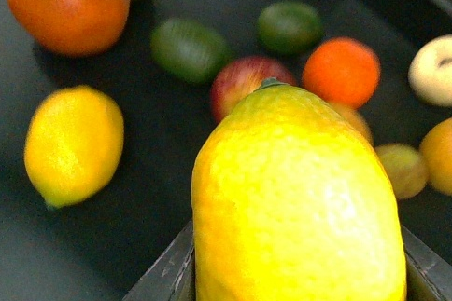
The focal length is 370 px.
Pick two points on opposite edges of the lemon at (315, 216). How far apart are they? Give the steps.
Physical size ~ 4.4 cm
Endpoints: (192, 216), (397, 216)
Apparent size = 397 - 192 = 205 px
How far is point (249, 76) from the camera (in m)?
0.321
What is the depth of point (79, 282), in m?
0.263
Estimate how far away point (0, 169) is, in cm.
28.2
